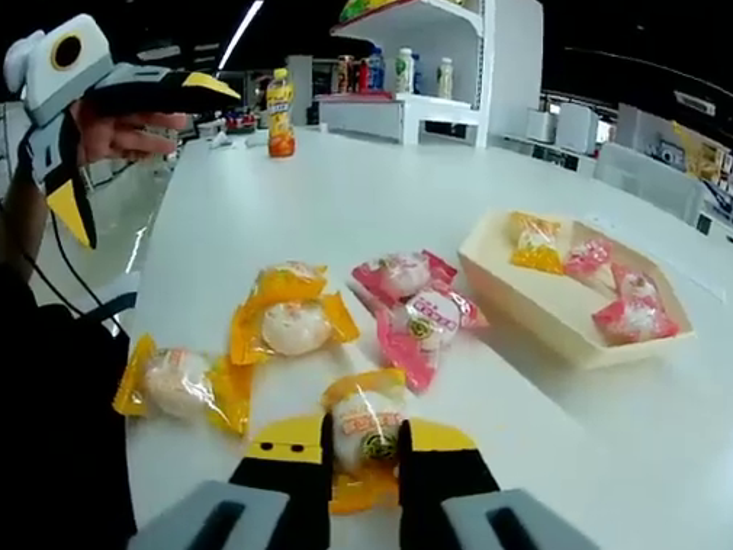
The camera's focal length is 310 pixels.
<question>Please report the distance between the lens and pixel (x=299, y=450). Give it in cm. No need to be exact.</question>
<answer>8</answer>
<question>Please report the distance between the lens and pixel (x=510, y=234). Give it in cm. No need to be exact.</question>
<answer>27</answer>
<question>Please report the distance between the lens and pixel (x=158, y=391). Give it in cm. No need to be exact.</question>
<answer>11</answer>
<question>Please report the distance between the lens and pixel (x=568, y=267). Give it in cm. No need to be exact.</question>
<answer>23</answer>
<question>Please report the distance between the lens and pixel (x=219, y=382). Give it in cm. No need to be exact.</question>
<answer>13</answer>
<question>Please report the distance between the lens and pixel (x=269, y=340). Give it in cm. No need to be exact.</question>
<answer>15</answer>
